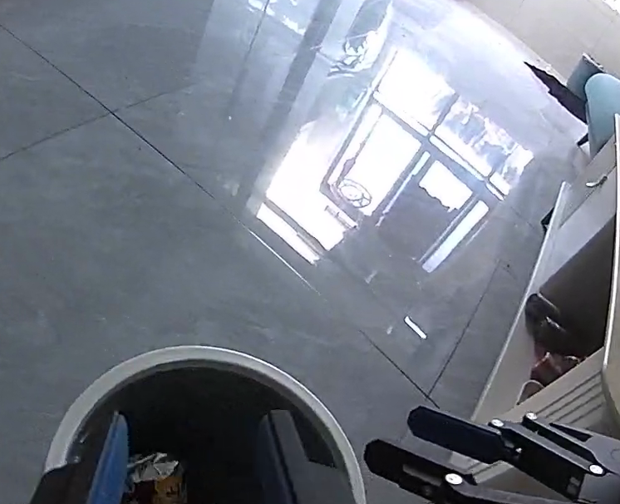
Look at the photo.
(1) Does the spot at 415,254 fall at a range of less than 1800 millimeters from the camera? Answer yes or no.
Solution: yes
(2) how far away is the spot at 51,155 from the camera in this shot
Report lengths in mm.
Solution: 770 millimeters
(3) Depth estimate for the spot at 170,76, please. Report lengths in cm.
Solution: 106.2 centimeters
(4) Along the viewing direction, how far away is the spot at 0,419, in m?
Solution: 0.483 meters
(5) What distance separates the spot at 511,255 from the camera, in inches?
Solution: 47.2 inches
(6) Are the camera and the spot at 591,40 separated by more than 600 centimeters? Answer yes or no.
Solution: no
